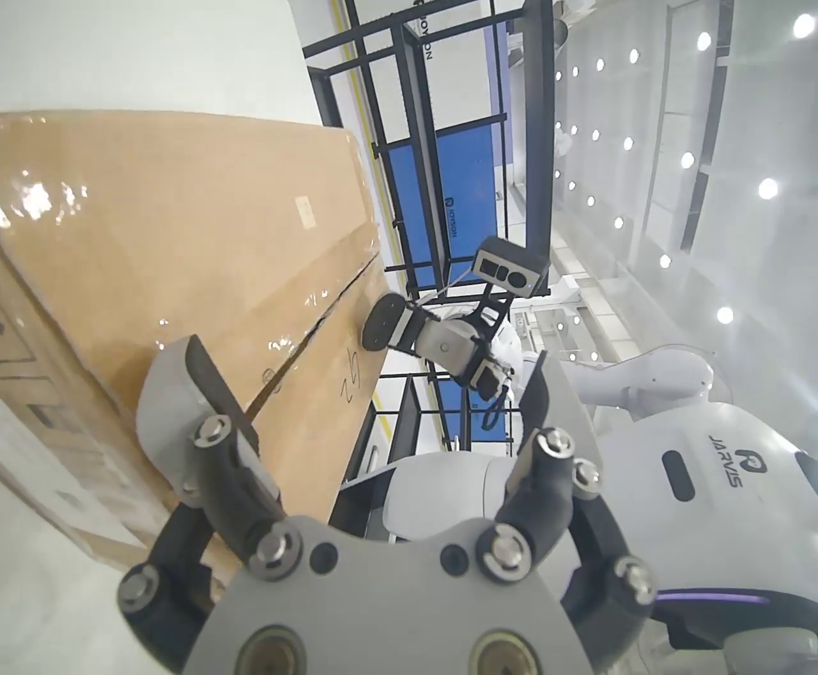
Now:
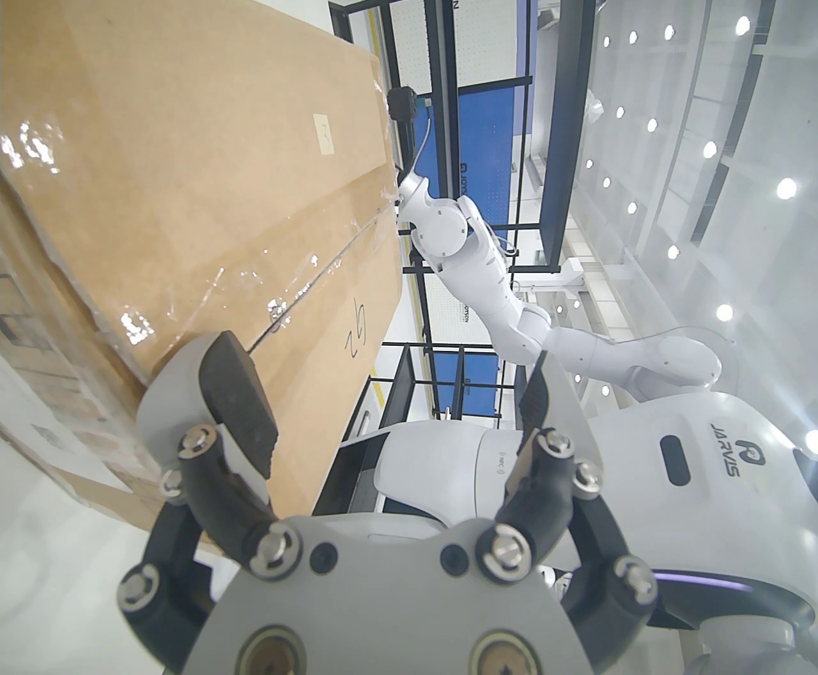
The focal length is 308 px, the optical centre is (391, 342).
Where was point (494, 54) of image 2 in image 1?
[470, 95]
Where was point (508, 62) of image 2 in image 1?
[483, 101]
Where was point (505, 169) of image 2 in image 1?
[489, 199]
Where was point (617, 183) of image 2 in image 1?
[601, 200]
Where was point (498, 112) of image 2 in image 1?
[477, 147]
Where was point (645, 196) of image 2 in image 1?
[630, 210]
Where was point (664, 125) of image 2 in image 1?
[639, 142]
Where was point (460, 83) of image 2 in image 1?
[437, 126]
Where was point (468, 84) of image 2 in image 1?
[445, 126]
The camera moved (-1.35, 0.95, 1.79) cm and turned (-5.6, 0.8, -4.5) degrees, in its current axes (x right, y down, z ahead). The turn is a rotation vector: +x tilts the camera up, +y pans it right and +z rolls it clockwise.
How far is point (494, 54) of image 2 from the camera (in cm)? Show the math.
Match in image 1: (470, 95)
Lens distortion: too large to triangulate
Estimated depth ~ 212.5 cm
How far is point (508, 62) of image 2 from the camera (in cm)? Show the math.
Match in image 1: (483, 101)
Lens distortion: too large to triangulate
Estimated depth ~ 213.9 cm
